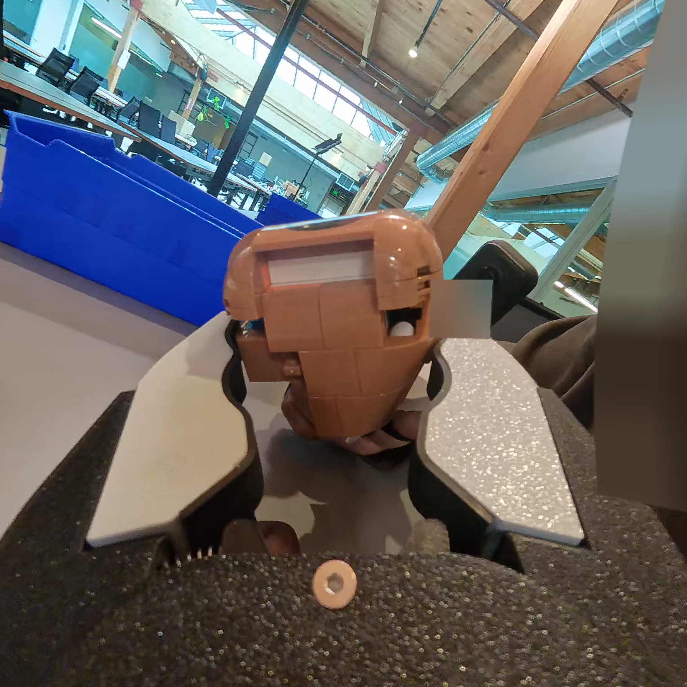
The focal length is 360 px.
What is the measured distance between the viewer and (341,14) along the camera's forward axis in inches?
186.66

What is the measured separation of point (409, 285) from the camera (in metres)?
0.09

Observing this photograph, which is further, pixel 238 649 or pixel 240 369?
pixel 240 369

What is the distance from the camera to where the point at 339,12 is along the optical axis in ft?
15.51

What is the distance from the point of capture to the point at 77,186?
28.7 centimetres

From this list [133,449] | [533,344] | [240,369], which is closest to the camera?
[133,449]

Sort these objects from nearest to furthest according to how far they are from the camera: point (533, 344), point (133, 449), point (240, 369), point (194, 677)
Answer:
point (194, 677) → point (133, 449) → point (240, 369) → point (533, 344)

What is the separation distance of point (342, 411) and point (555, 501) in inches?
2.27

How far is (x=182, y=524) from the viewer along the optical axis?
61mm

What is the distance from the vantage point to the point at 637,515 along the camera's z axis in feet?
0.21

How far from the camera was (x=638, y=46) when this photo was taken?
1.96 metres

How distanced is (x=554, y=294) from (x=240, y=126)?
10.682 feet

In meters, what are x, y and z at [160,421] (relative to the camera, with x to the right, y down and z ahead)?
(-0.040, 0.017, 0.079)

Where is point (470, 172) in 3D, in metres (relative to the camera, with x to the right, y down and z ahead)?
(0.608, -0.815, 1.719)

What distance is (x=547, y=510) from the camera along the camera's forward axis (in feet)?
0.21

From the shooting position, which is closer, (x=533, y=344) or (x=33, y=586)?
(x=33, y=586)

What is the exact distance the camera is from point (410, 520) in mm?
285

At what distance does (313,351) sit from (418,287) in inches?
1.27

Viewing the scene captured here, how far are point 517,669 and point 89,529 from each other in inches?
2.56

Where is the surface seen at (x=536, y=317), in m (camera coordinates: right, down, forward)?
(0.516, -0.071, 0.974)

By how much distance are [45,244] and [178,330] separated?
0.422 feet

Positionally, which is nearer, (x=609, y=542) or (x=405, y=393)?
(x=609, y=542)

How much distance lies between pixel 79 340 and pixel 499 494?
0.28 meters
